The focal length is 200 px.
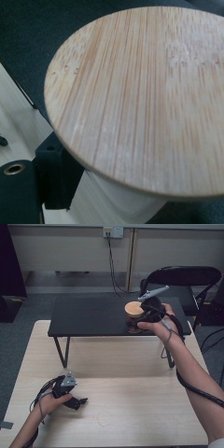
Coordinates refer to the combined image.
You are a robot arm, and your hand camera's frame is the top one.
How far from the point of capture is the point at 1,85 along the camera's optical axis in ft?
1.533

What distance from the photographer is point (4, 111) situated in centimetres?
42.9

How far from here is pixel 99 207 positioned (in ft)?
1.045

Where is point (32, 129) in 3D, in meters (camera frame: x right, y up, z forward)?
(-0.148, -0.033, 0.401)

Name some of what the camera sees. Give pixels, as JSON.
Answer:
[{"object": "round bamboo lid", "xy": [177, 100]}]

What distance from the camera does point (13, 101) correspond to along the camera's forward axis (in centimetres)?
44.1

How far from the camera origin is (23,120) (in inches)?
16.26

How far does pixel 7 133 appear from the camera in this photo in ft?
1.309

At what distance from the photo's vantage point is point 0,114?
425 mm

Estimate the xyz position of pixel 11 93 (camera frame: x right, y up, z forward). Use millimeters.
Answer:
(-208, 38, 453)

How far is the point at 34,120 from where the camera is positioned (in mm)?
411
